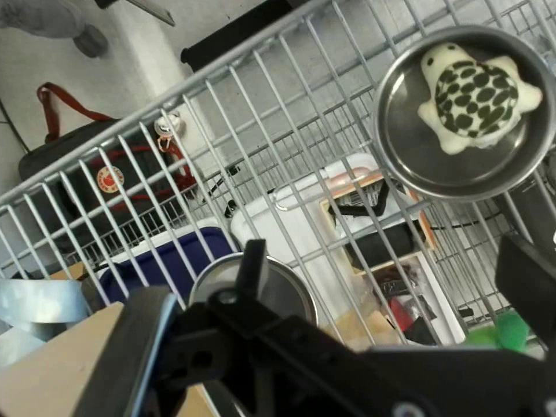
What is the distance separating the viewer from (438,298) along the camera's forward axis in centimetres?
67.4

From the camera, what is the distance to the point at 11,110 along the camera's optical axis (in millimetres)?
1237

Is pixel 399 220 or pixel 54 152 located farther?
pixel 54 152

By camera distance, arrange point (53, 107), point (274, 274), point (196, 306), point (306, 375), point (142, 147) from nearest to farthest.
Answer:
point (306, 375), point (196, 306), point (274, 274), point (142, 147), point (53, 107)

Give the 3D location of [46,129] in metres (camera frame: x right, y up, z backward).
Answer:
(-0.628, 0.216, -1.215)

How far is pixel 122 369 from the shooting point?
0.294 ft

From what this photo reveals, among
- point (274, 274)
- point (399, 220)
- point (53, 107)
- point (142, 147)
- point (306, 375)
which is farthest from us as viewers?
point (53, 107)

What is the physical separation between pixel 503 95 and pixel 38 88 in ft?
4.109

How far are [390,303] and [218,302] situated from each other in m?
0.631

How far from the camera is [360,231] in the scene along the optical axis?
64.3 cm

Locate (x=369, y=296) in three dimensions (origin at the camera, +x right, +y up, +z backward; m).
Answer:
(0.155, -0.149, -0.708)

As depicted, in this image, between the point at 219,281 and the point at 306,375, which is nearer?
the point at 306,375

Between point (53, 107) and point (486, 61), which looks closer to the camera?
point (486, 61)

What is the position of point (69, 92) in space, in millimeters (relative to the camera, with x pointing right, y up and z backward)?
(-551, 307, -1177)

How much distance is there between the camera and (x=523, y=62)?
23.5 centimetres

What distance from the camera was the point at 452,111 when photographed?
0.241 meters

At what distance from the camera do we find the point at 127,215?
1.066 metres

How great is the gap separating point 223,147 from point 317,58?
1.025 feet

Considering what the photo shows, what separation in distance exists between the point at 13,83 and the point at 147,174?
0.510 metres

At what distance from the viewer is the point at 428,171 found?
27.4 centimetres

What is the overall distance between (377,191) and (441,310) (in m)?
0.223

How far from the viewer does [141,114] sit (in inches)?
13.47

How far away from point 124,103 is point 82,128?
121 millimetres
